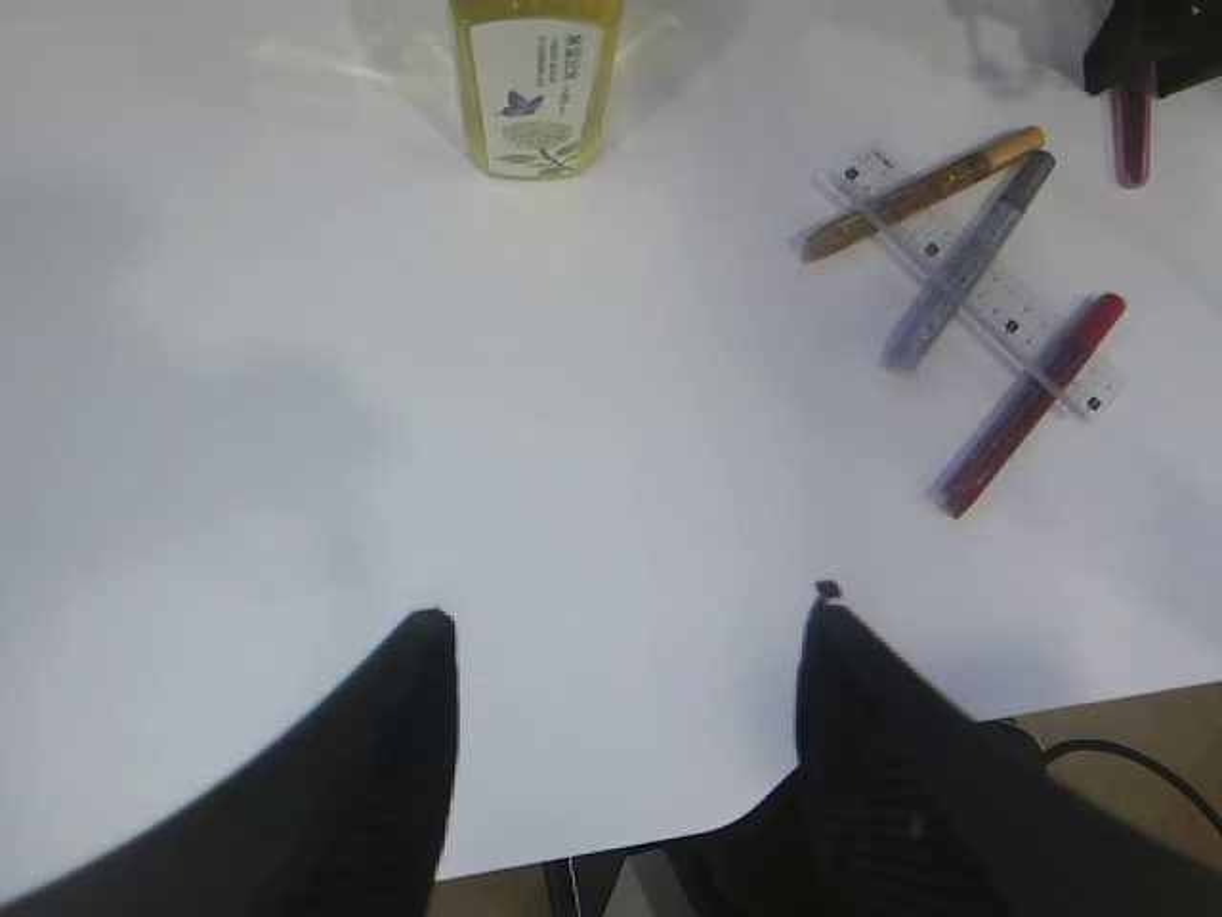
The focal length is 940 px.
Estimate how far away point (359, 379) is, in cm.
40.8
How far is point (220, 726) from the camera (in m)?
0.38
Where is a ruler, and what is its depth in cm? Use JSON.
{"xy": [1003, 310], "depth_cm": 44.3}
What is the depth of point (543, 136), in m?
0.38
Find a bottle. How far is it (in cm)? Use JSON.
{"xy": [537, 58], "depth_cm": 32.4}
